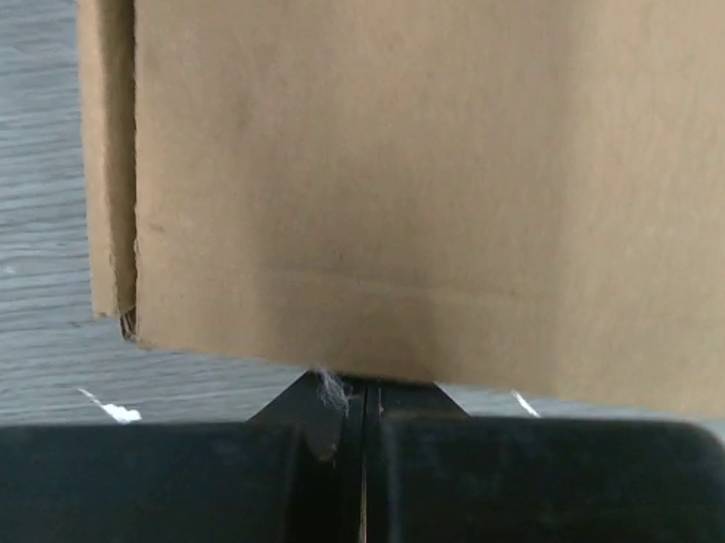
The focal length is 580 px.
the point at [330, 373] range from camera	104 millimeters
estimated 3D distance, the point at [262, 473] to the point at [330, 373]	69 millimeters
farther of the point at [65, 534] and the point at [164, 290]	The point at [164, 290]
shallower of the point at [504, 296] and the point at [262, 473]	The point at [262, 473]
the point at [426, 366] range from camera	116 millimeters
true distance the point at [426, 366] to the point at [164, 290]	55 millimeters
